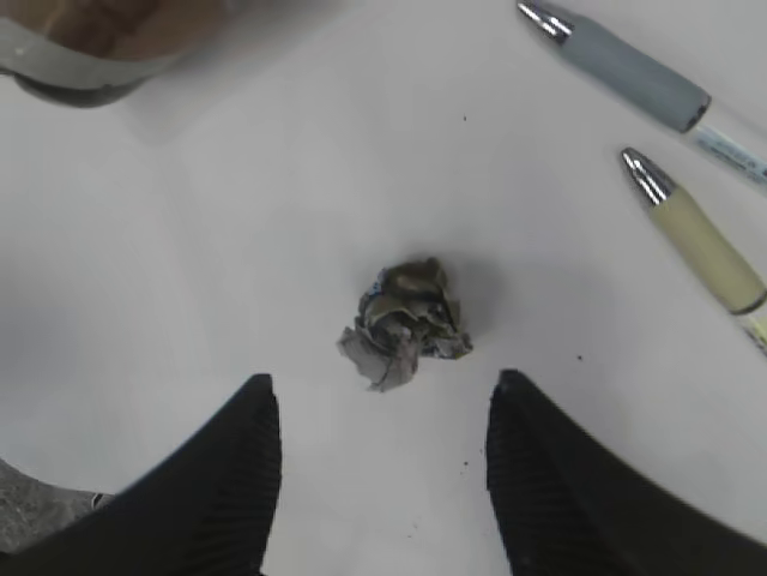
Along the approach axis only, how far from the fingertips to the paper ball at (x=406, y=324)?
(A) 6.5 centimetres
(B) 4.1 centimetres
B
